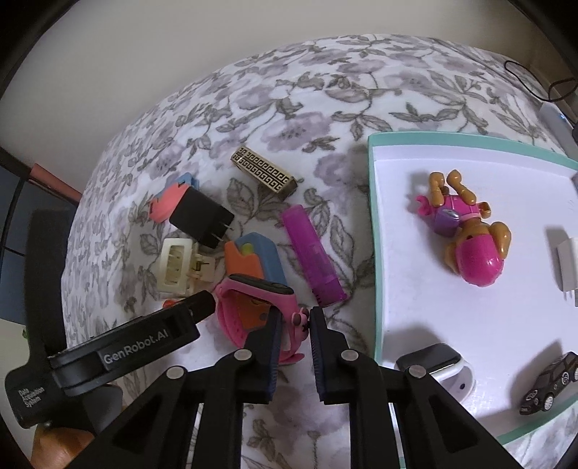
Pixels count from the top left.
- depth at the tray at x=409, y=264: 139 millimetres.
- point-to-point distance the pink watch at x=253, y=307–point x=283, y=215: 76 millimetres.
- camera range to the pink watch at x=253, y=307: 140 millimetres.
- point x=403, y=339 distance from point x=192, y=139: 348 millimetres.
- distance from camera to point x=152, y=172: 278 millimetres.
